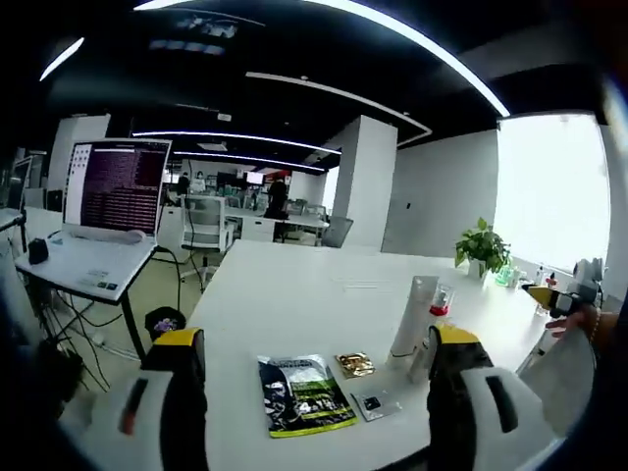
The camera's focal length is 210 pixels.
Which of these two is further from the camera: the spot at pixel 287,171, the dark green sachet seen at 298,394?
the spot at pixel 287,171
How far away does the smaller bottle seen at 422,358 sit from the point where this was shot (centimeters)?
26.0 centimeters
Next: the gold sachet seen at 355,364 or the white table seen at 295,294, which is closer to the camera?
the gold sachet
So how far away from us is the tall white tube seen at 415,314 in this picture (centimeters)?
29.1 centimeters
Tell me the distance from the viewpoint to the red-collared pump bottle seen at 439,302. Report lengths in centimeters.
30.4 centimeters
Could you estimate how far the potted plant seen at 481,247 is from the camera (centimeters)?
92.5 centimeters
Which of the spot at pixel 474,218 and the spot at pixel 216,142 is the camera farther from?
the spot at pixel 216,142
Which object, the spot at pixel 287,327 or the spot at pixel 486,254, has more distance to the camera?
the spot at pixel 486,254
